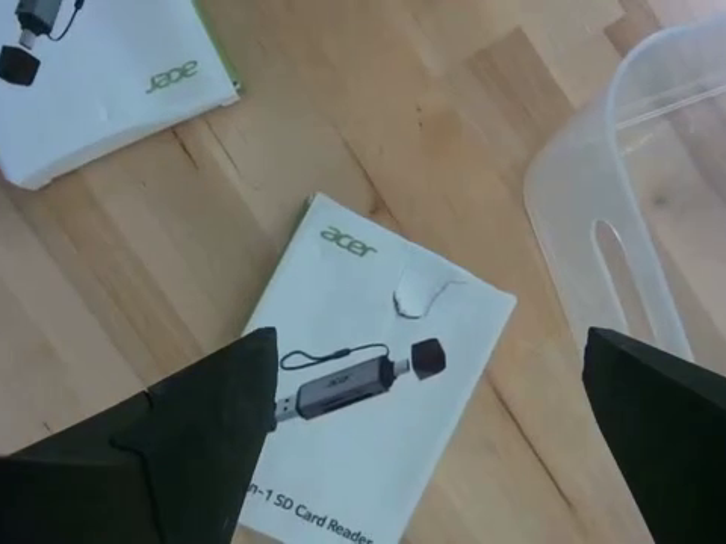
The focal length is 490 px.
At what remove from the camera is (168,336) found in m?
0.189

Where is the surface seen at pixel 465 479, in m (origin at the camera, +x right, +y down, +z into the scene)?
(0.040, 0.082, 0.192)

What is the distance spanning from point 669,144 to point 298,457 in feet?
0.639

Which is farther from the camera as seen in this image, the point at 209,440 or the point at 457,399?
the point at 457,399

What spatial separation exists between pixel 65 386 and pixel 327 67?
155 mm

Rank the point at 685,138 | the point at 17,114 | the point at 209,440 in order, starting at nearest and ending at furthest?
the point at 209,440 → the point at 17,114 → the point at 685,138

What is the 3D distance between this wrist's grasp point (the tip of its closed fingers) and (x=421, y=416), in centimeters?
7.7

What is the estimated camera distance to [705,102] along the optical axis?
20.1 cm

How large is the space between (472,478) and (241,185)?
0.478ft

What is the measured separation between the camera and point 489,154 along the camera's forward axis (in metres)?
0.197

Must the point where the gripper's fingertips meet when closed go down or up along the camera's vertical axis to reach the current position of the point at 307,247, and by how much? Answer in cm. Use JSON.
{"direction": "up", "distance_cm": 2.7}

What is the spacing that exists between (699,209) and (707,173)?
1.6cm

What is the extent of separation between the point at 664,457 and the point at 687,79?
0.622 feet

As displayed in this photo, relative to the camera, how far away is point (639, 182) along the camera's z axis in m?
0.199

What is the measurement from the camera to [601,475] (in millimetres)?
195

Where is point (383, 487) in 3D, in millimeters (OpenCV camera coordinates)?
(8, 77, 177)

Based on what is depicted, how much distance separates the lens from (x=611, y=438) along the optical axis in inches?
3.69

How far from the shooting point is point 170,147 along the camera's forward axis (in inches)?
7.53

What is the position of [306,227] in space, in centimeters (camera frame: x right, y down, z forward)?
(-2.0, -1.6, 17.7)

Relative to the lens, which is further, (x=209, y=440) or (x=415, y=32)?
(x=415, y=32)

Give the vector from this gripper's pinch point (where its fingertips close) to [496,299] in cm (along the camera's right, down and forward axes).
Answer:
(3.2, -0.8, 7.2)

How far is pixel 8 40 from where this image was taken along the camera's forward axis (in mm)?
176

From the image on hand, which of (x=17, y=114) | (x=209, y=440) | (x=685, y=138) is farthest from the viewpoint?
(x=685, y=138)

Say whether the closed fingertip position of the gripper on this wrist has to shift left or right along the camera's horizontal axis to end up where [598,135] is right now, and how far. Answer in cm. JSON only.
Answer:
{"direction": "right", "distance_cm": 4.3}

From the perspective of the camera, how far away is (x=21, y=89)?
0.176 m

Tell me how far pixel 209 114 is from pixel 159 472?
6.27 inches
